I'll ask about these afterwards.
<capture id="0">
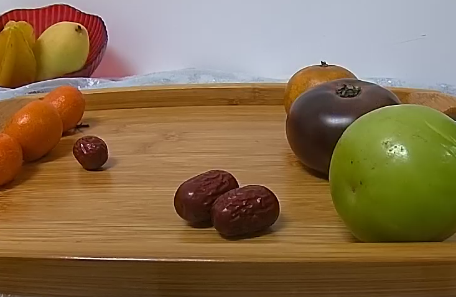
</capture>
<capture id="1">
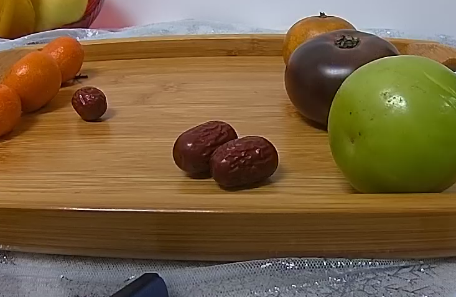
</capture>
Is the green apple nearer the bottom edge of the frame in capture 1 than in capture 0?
no
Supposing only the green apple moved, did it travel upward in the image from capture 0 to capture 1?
yes
